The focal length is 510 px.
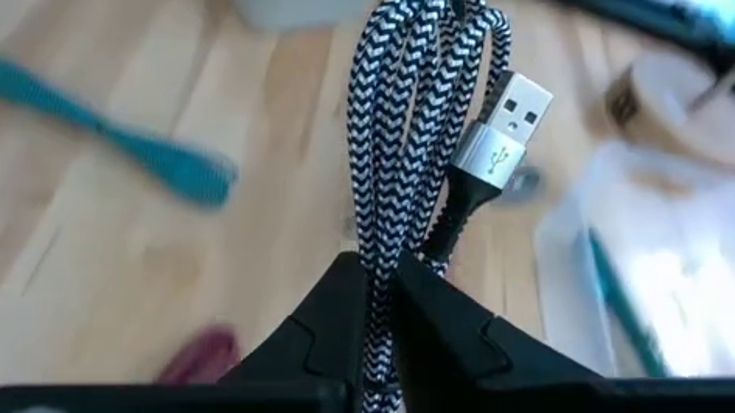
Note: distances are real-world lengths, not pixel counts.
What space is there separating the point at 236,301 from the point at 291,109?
0.154m

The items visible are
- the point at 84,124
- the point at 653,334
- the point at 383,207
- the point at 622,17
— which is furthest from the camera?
the point at 622,17

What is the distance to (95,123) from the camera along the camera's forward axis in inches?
11.33

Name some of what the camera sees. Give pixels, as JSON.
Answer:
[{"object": "black-and-white braided USB cable", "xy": [411, 106]}]

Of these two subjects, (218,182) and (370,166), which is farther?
(218,182)

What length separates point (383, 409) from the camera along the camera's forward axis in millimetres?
106

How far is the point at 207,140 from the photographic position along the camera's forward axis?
0.326 metres

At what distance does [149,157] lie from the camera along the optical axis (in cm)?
28.8

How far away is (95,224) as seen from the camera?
0.270 m

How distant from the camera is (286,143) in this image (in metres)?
0.346

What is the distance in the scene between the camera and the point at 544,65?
50.3 centimetres

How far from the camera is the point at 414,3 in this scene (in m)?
0.102

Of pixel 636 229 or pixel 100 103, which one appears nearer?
pixel 100 103

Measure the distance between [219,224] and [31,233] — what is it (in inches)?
3.86

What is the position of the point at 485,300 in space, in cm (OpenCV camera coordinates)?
(7.4, 5.9, 32.8)

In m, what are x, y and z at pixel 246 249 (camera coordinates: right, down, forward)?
(-0.071, 0.025, 0.292)

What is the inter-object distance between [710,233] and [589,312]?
17.2cm

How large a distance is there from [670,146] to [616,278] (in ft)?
0.571
